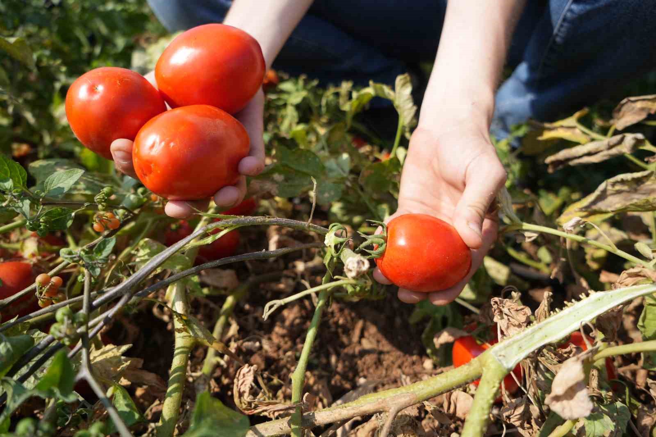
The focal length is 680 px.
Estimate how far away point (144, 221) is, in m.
0.55
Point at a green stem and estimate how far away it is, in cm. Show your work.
Pixel: (577, 239)
Edge pixels: (510, 224), (649, 264)
Size in the image = √((649 - 510)² + (264 - 224)²) = 145 px
Actual size ≈ 10.3 cm
Depth = focal length × actual size / size in the image = 680 × 10.3 / 145 = 48.3 cm
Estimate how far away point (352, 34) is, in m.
0.80
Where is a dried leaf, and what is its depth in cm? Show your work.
Pixel: (595, 151)
Edge pixels: (544, 162), (645, 139)
Size in the image = √((645 - 544)² + (162 - 139)²) = 104 px
Actual size ≈ 9.1 cm
Depth = focal length × actual size / size in the image = 680 × 9.1 / 104 = 59.5 cm
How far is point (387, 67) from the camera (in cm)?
81.1
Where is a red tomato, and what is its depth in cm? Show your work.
Pixel: (190, 152)
Edge pixels: (134, 167), (247, 137)
Size in the image = √((247 - 134)² + (167 - 137)²) = 117 px
Actual size ≈ 8.0 cm
Depth = focal length × actual size / size in the image = 680 × 8.0 / 117 = 46.5 cm
